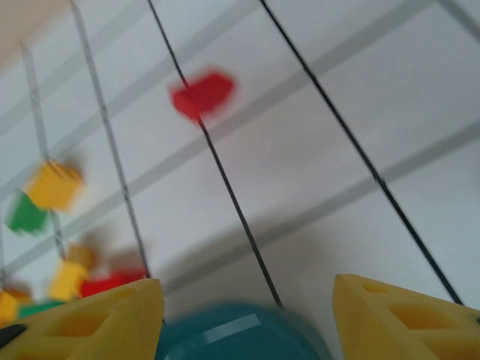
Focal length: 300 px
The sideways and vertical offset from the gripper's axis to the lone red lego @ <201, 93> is 3.5 centimeters left and 2.9 centimeters up.
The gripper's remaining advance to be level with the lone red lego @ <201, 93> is 18.5 centimeters.
